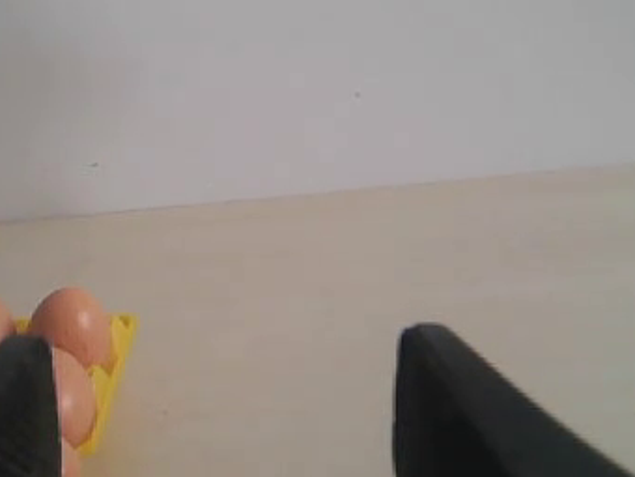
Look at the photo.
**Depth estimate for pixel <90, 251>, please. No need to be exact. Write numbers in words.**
Sixty-six centimetres

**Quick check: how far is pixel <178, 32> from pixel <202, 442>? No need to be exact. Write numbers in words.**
Thirty-three centimetres

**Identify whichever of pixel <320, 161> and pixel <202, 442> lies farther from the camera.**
Pixel <320, 161>

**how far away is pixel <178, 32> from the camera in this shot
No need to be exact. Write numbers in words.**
Sixty-seven centimetres

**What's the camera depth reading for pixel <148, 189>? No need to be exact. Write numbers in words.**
Seventy-three centimetres

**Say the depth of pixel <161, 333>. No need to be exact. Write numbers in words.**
Fifty-six centimetres

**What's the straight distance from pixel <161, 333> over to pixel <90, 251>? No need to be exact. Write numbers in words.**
Fourteen centimetres

